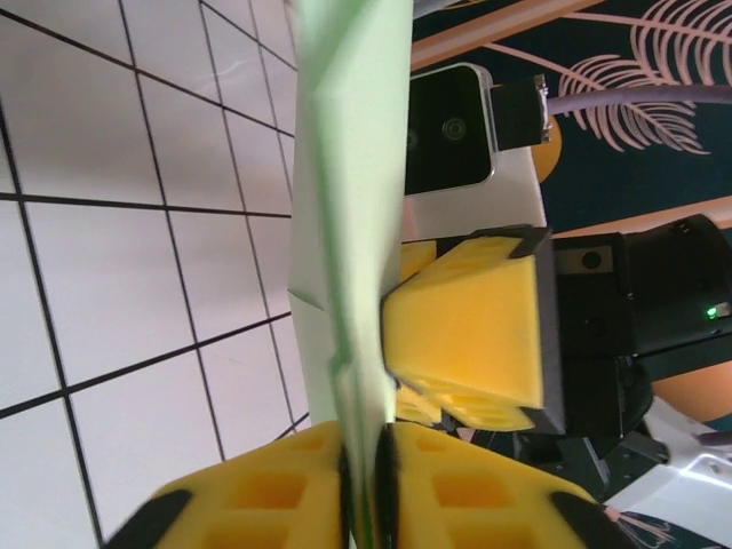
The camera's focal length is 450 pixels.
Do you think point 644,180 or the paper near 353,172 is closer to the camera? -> The paper near 353,172.
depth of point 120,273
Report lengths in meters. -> About 0.272 m.
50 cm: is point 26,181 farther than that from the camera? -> No.
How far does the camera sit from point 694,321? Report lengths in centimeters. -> About 18.9 cm.
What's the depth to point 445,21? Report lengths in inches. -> About 27.8 in.
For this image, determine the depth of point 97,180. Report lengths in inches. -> About 10.6 in.
